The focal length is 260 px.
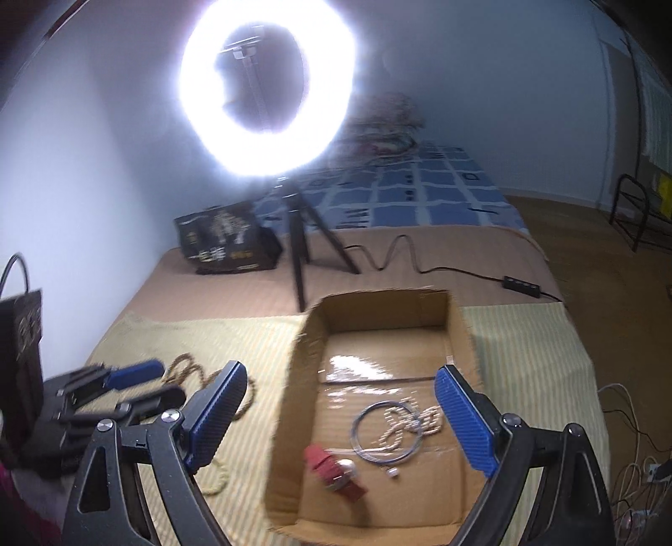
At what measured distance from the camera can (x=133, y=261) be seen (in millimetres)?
574

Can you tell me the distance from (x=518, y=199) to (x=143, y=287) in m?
1.950

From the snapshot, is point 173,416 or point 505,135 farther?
point 505,135

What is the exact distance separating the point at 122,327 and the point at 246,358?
1.340ft

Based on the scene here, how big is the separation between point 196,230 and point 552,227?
159.3 centimetres

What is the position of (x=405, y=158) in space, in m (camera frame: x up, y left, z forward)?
(0.577, -0.289, 0.979)

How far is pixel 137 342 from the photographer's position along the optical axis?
0.417m

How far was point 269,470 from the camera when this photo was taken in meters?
0.171

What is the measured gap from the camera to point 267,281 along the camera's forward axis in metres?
0.490

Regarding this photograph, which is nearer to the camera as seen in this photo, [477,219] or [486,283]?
[486,283]

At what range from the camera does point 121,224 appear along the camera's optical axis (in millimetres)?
517

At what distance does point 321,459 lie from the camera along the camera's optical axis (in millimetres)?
173

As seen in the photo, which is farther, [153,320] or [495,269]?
[153,320]

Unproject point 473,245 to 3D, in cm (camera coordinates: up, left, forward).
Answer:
(9.1, -26.3, 44.9)

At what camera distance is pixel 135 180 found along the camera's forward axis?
1.760 ft

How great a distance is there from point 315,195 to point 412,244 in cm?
48.1

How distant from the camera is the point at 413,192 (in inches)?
28.56
